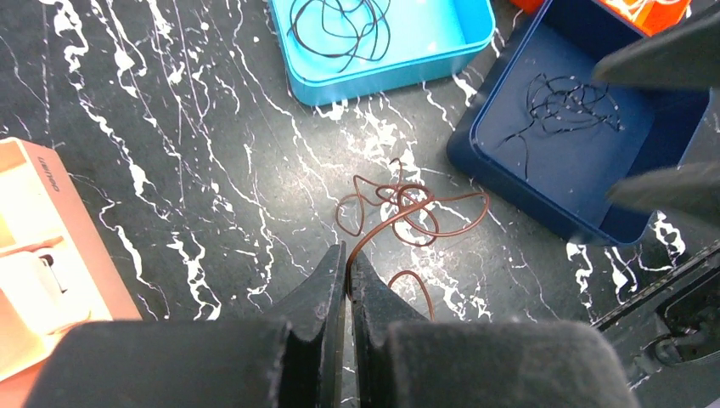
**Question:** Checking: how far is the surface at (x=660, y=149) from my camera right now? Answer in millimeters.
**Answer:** 362 millimeters.

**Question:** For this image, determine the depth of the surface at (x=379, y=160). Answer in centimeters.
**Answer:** 35.7 centimeters.

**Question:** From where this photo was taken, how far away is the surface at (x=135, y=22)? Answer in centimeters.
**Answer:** 33.7 centimeters.

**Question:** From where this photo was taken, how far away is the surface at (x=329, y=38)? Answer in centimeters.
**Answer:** 35.5 centimeters.

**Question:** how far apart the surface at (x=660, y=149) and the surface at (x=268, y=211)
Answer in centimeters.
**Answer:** 39.1 centimeters.

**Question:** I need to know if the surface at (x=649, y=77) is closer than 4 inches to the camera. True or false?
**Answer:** False.

